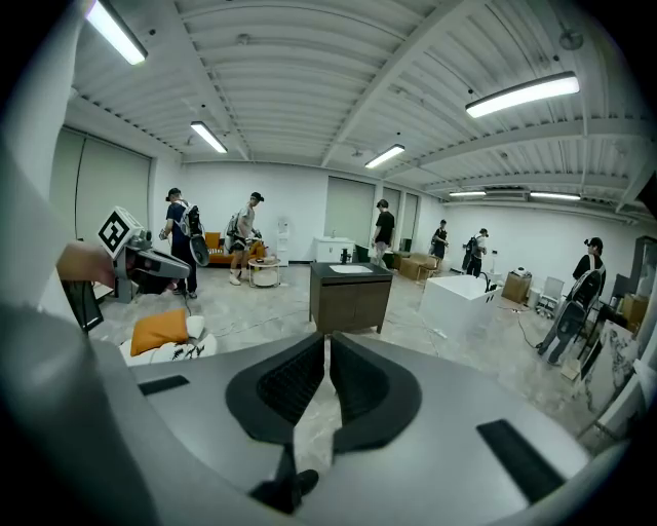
Query: Please estimate how far point [305, 251] lies from point [453, 238]. Give it in feet.
Result: 16.9 ft.
Query: Give the depth of point [398, 195] relative to the camera. Give it in feet.
Result: 15.7 ft.
Query: From where this photo was taken, how far away is point [238, 283], in feet?
Result: 8.8 ft.
